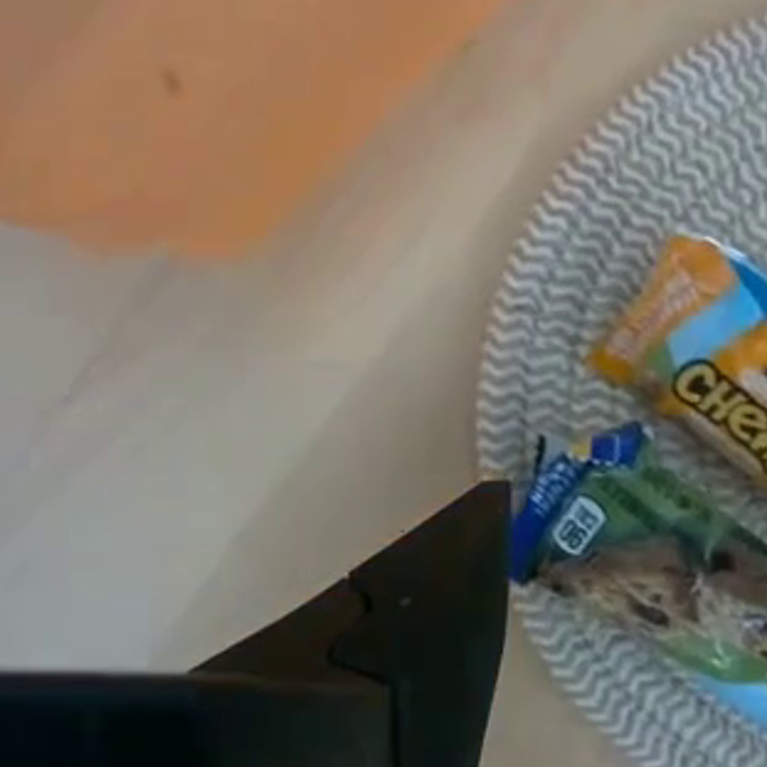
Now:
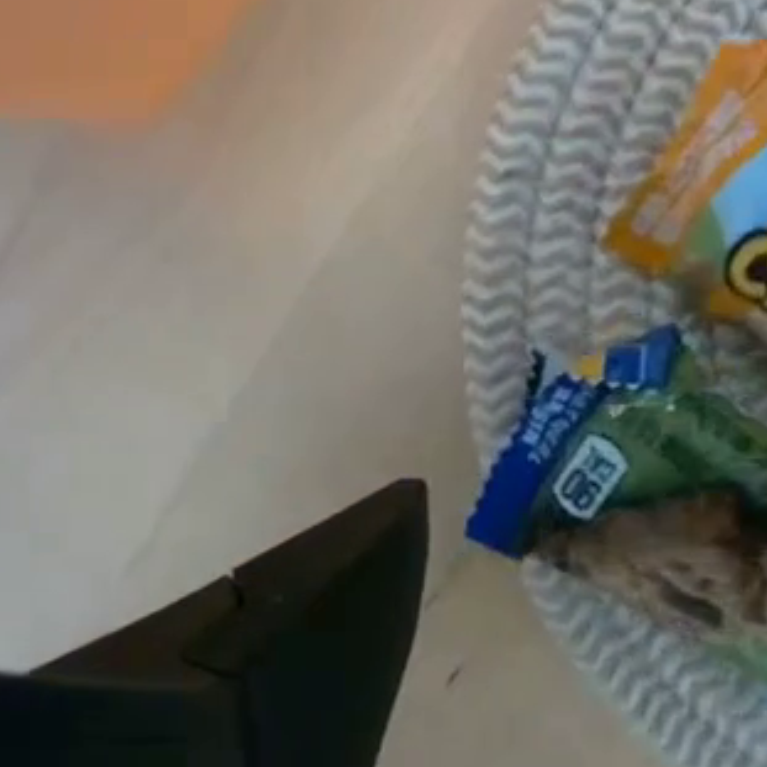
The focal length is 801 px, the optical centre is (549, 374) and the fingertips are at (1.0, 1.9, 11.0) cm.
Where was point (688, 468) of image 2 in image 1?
[646, 519]
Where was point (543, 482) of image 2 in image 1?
[546, 528]
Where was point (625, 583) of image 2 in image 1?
[602, 598]
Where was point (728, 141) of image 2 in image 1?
[679, 300]
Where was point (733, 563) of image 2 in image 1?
[675, 583]
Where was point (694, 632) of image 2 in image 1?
[649, 632]
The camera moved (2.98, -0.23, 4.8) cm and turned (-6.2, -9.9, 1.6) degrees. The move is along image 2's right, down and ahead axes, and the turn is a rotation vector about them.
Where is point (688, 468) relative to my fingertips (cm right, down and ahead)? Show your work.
Match in image 1: (646, 519)
Lens distortion: small
With the camera's turn undone = (646, 519) rotated by (6.2, 9.9, -1.6) degrees = (792, 430)
Disparity in x = 792 - 688 = 104 px
Pixels from centre = 792 - 549 = 243 px
Depth = (focal length * move right - pixels from centre * move ahead) / disparity = (801 * 2.98 - 243 * 4.8) / 104 = (2386.98 - 1166.4) / 104 = 1220.58 / 104 = 11.7 cm
Right of the camera = (x - centre x) * depth / focal length = (688 - 549) * 11.7 / 801 = 2.0 cm
Down from the camera = (y - centre y) * depth / focal length = (468 - 374) * 11.7 / 801 = 1.4 cm
Offset = (right, down, depth) - fingertips = (2.0, 1.4, 11.7) - (1.0, 1.9, 11.0) = (1.0, -0.5, 0.7) cm
If I closed now, would that point be between the fingertips? maybe
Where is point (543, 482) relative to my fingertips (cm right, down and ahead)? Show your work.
Match in image 1: (546, 528)
Lens distortion: small
With the camera's turn undone = (546, 528) rotated by (6.2, 9.9, -1.6) degrees = (688, 439)
Disparity in x = 688 - 543 = 145 px
Pixels from centre = 688 - 549 = 139 px
Depth = (focal length * move right - pixels from centre * move ahead) / disparity = (801 * 2.98 - 139 * 4.8) / 145 = (2386.98 - 667.2) / 145 = 1719.78 / 145 = 11.9 cm
Right of the camera = (x - centre x) * depth / focal length = (543 - 549) * 11.9 / 801 = -0.1 cm
Down from the camera = (y - centre y) * depth / focal length = (482 - 374) * 11.9 / 801 = 1.6 cm
Offset = (right, down, depth) - fingertips = (-0.1, 1.6, 11.9) - (1.0, 1.9, 11.0) = (-1.1, -0.3, 0.9) cm
If I closed now, would that point be between the fingertips? maybe
